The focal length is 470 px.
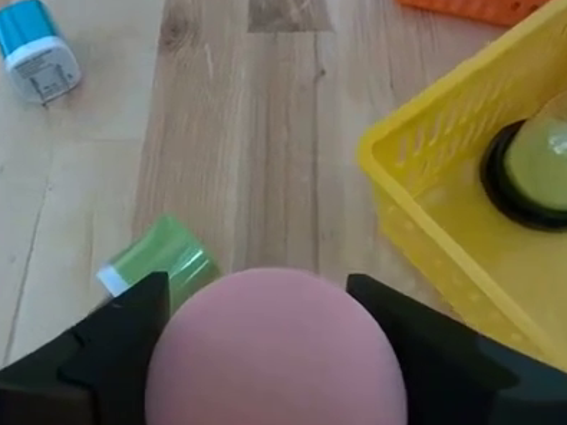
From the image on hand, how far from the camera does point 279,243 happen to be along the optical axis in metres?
0.190

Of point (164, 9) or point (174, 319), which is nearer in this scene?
point (174, 319)

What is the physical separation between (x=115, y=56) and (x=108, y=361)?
19.7cm

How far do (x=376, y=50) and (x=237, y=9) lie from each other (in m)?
0.071

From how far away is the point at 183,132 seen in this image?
208 mm

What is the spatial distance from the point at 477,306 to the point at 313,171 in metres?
0.084

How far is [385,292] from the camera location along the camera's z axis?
98 millimetres

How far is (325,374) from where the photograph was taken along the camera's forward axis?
0.076 m

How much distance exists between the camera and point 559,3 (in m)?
0.161

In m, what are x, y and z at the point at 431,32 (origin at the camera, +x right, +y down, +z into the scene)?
(0.067, -0.083, 0.226)

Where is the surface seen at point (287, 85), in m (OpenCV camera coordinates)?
(0.001, -0.058, 0.216)

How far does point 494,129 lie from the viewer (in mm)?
195

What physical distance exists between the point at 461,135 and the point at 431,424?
4.92 inches

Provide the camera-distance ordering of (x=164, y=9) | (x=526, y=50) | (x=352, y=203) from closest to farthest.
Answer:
1. (x=526, y=50)
2. (x=352, y=203)
3. (x=164, y=9)

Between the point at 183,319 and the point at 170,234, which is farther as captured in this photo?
the point at 170,234

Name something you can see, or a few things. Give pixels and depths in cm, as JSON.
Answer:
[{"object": "pink cylinder", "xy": [274, 369], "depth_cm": 7.6}]

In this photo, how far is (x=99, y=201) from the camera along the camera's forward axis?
0.642 feet

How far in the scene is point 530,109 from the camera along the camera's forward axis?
0.202 metres
